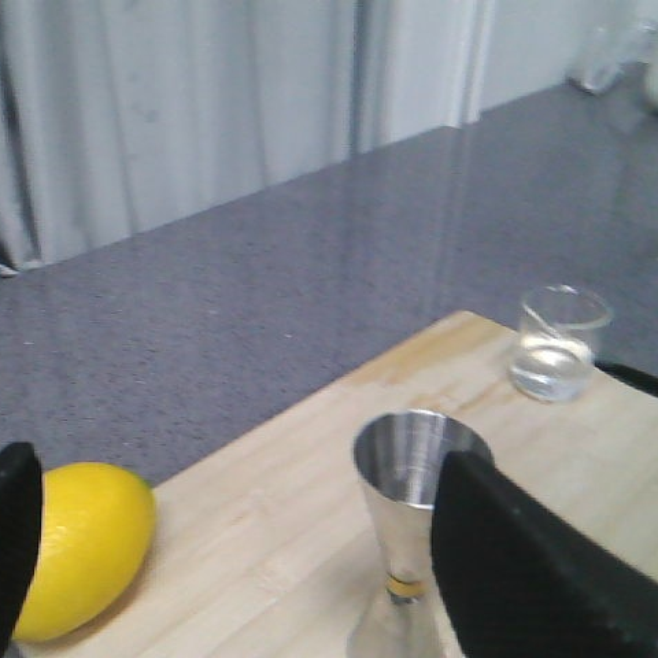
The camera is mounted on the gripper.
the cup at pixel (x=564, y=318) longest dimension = 7.4 cm
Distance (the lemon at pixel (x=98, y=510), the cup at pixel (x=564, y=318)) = 29.8 cm
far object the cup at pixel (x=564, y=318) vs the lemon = The cup
